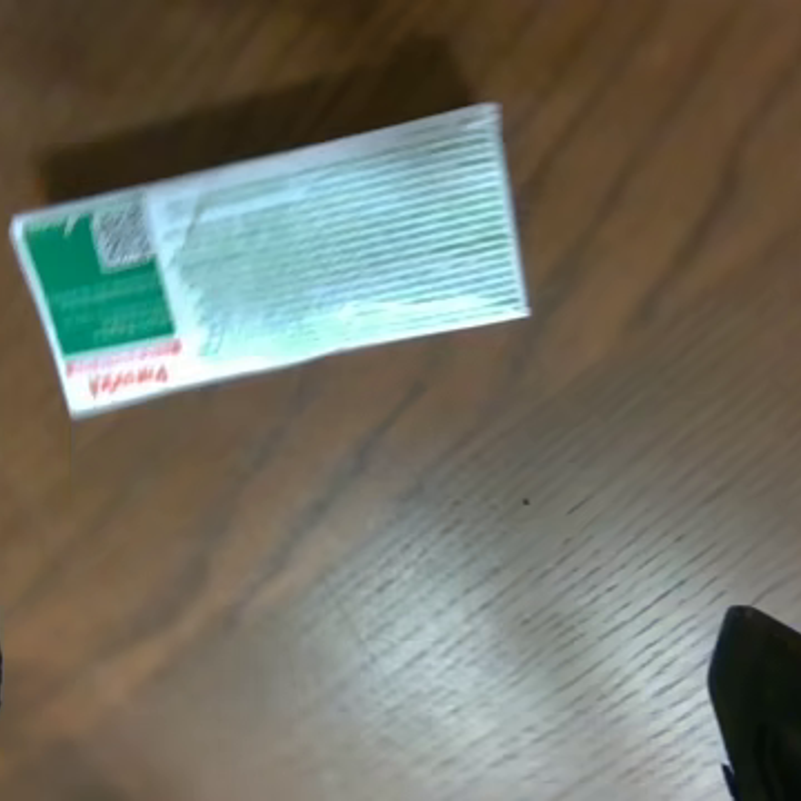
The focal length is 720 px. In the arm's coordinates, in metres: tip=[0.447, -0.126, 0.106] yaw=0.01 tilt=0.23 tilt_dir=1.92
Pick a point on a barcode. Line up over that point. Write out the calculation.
Barcode: pixel (121, 223)
Going straight down, the gripper lands at: (386, 434)
Offset right in the picture: about -0.063 m
Offset up in the picture: about 0.058 m
Picture right, in the arm's axes = (cos(yaw), sin(yaw)) = (cos(0.01), sin(0.01)) = (1.000, 0.010)
Picture up, in the arm's axes = (-sin(yaw), cos(yaw)) = (-0.010, 1.000)
Move = offset right * picture right + offset up * picture up = -0.063 * (1.000, 0.010) + 0.058 * (-0.010, 1.000) = (-0.064, 0.057) m
Goal = tip + move = (0.447, -0.126) + (-0.064, 0.057) = (0.383, -0.069) m
Length of the move = sqrt((-0.064)^2 + 0.057^2) = 0.086 m
Already lined up (within 0.02 m)? 0.086 >= 0.02, so no
